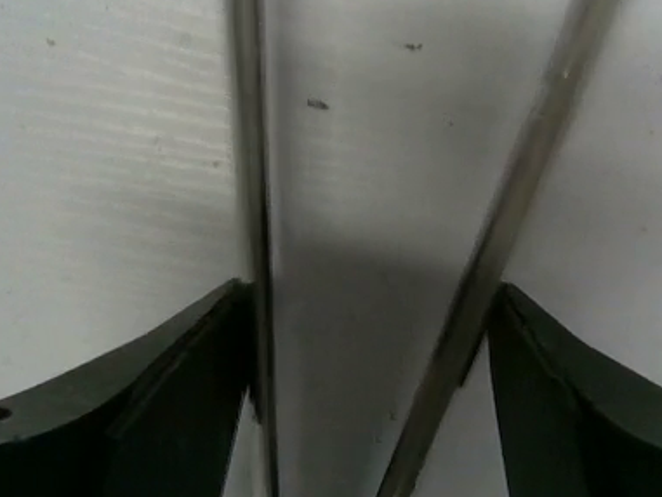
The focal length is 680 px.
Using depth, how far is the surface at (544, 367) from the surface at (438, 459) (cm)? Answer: About 7.8cm apart.
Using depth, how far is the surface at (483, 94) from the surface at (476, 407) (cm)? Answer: About 7.3cm apart.
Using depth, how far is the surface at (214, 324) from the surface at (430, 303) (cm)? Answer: About 5.0cm apart.
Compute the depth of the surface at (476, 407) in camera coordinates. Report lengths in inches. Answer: I'd estimate 6.2in.
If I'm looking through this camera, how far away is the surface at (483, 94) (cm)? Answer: Maybe 13.1cm.
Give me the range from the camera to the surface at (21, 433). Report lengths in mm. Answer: It's 71mm away.
